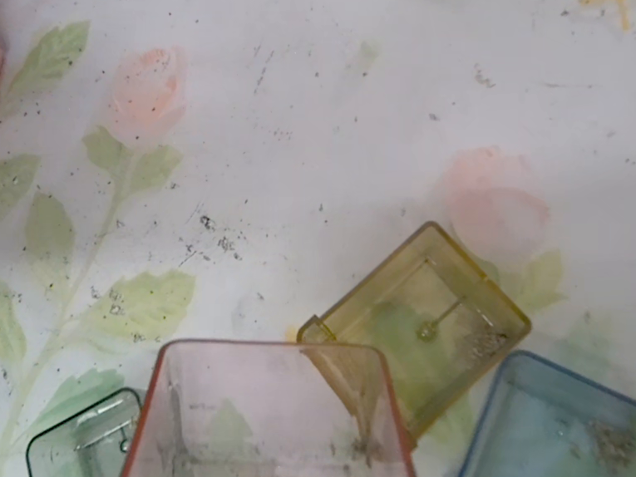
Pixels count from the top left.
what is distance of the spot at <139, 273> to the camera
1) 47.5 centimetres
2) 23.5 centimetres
2
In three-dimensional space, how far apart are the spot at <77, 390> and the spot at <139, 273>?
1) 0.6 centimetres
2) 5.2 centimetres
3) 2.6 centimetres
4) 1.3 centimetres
2
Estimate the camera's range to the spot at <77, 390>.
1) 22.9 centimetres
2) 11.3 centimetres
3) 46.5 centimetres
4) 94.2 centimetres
1
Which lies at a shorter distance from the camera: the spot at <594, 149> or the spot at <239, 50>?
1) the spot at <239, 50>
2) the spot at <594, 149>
2
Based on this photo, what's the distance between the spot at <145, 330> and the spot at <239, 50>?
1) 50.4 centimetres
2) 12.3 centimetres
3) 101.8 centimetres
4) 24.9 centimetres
2
